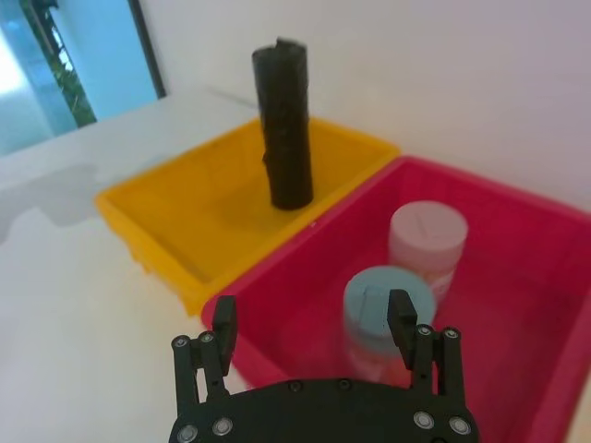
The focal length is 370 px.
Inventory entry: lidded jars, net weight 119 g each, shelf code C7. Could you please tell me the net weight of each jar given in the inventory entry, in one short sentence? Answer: The net weight of each jar is 119 g.
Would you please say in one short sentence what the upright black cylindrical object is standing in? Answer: The black cylindrical object is standing in the yellow bin.
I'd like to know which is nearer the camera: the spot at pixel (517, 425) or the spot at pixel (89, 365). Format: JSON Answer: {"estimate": "spot at pixel (517, 425)"}
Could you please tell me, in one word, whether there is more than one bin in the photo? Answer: Yes
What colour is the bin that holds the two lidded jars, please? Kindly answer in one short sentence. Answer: The bin holding the two jars is pinkish red.
